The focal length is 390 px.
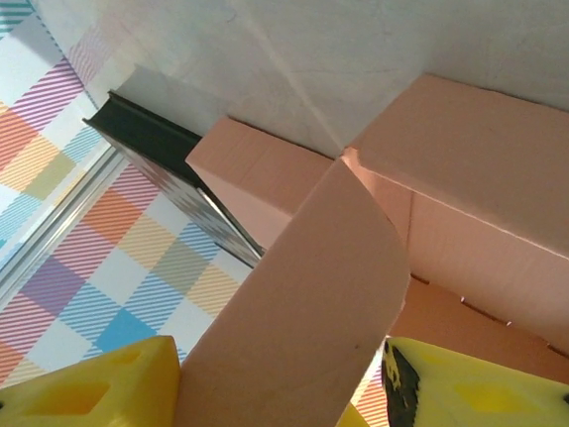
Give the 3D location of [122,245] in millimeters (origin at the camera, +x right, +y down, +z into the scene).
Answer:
(-331, 65, 785)

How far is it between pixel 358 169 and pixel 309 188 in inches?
4.12

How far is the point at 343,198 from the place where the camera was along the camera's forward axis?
0.10m

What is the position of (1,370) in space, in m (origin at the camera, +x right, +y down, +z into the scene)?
(-0.532, 0.294, 0.711)

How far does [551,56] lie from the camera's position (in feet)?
0.33

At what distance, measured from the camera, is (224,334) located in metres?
0.09

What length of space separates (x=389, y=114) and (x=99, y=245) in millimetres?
779

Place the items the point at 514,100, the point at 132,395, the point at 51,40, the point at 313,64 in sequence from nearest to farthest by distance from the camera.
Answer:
the point at 132,395
the point at 514,100
the point at 313,64
the point at 51,40

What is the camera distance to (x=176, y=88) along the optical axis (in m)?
0.28

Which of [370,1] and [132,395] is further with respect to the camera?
[370,1]

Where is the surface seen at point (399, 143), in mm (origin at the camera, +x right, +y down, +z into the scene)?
(33, -20, 111)

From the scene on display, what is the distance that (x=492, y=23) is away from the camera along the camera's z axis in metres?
0.10

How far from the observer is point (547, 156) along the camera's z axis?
0.338ft

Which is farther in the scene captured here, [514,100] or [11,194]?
[11,194]

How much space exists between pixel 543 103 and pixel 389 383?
0.09 m

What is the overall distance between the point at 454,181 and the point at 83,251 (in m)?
0.81

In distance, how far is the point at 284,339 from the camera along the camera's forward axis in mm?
83

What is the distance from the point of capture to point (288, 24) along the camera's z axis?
0.15 metres

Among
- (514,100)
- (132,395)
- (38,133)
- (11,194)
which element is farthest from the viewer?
(11,194)

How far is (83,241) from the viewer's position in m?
0.77

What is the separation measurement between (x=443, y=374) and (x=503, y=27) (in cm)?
8.7

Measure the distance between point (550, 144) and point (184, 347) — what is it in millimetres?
788

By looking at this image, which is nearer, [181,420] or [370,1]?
[181,420]
